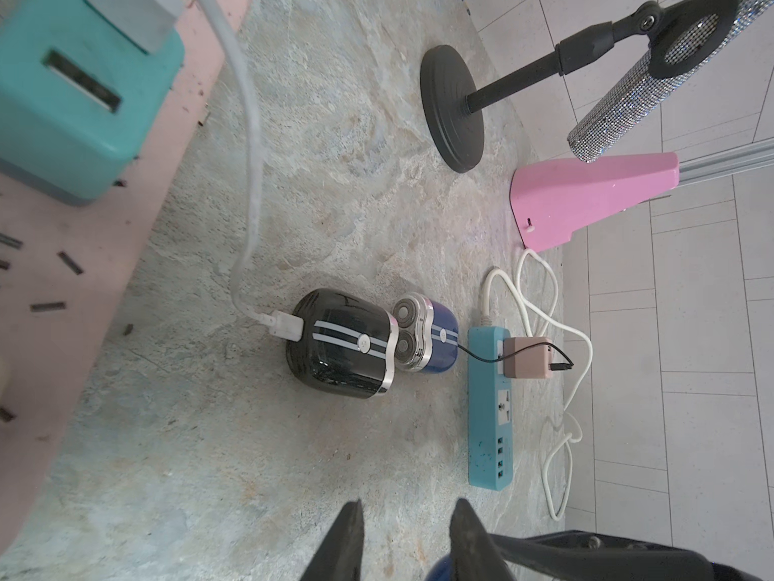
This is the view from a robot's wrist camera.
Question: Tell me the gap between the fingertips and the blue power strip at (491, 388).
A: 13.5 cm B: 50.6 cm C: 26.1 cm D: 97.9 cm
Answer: C

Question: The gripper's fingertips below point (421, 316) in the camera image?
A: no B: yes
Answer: B

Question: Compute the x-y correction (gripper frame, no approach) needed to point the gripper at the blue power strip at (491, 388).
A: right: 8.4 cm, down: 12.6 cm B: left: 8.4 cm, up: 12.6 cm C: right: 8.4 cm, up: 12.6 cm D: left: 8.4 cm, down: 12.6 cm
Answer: A

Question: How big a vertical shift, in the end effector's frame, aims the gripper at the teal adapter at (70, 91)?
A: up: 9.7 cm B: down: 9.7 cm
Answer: A

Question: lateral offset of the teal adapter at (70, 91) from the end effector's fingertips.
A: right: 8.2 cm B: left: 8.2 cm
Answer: B

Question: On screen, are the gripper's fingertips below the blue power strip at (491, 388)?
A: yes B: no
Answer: A

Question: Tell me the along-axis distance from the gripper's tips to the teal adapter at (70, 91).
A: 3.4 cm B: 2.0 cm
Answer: A

